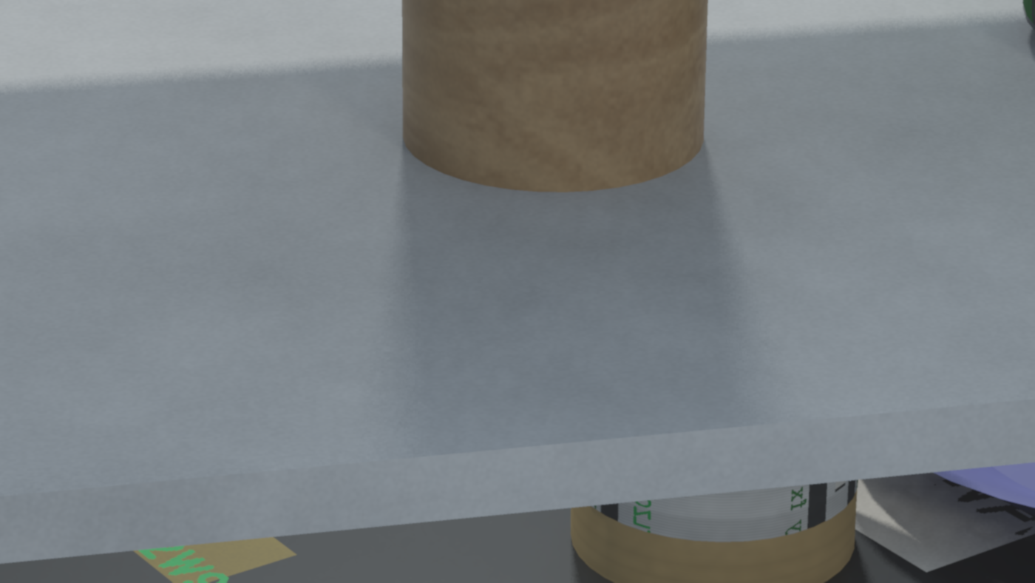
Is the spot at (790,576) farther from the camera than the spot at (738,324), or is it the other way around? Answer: the spot at (790,576)
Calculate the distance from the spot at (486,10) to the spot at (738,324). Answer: 0.067 meters
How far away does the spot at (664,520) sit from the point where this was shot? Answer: 0.747 meters
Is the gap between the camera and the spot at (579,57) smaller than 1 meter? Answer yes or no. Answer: yes
